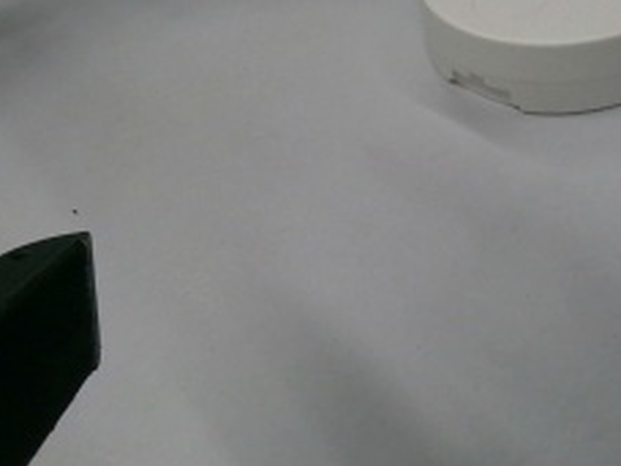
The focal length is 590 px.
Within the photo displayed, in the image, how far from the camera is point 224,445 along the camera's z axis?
0.166 metres

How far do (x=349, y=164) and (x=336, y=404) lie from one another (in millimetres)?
85

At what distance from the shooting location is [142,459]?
17.2 centimetres

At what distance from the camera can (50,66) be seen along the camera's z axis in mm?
312

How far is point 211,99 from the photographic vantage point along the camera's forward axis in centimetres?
25.4

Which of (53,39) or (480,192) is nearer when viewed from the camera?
(480,192)

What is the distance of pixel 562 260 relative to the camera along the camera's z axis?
16.5 cm

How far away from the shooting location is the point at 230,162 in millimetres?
229

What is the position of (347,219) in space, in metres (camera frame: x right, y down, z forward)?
(0.012, -0.005, 0.196)

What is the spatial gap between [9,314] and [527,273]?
0.135 metres

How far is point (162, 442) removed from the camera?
17.3cm

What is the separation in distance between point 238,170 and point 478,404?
0.122 meters

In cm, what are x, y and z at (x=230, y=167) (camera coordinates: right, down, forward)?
(-3.1, -2.5, 22.7)

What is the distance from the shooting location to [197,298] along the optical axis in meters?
0.197

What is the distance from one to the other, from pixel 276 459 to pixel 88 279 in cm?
8.9

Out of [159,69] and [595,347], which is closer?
[595,347]

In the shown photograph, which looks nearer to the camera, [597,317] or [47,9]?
[597,317]

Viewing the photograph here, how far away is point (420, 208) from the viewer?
19.0cm

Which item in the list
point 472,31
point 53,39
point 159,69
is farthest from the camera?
point 53,39

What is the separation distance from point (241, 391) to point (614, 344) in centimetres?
10.1

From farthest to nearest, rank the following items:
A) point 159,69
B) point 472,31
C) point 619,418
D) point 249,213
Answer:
point 159,69, point 249,213, point 472,31, point 619,418

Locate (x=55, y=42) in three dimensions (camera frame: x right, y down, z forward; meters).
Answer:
(-0.142, -0.106, 0.326)

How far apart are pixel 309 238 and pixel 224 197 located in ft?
0.135
